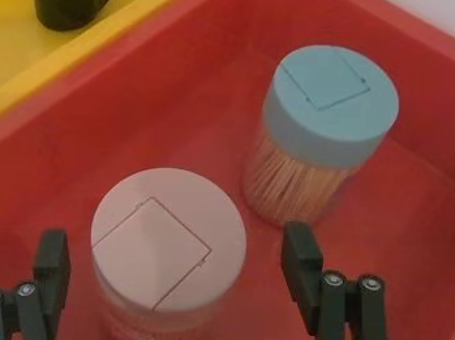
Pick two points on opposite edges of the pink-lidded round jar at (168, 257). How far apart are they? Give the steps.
True span ≈ 4.7 cm
Edge pixels: (93, 262), (246, 252)
Apparent span = √((246 − 93)² + (262 − 252)²) = 153 px
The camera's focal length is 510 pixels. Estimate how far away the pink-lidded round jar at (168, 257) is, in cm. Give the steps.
Depth = focal length × true span / apparent span = 510 × 4.7 / 153 = 15.7 cm
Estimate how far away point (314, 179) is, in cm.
21.3
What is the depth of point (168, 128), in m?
0.29
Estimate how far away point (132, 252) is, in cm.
15.7
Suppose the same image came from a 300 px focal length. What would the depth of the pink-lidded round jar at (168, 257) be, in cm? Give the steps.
Depth = focal length × true span / apparent span = 300 × 4.7 / 153 = 9.2 cm
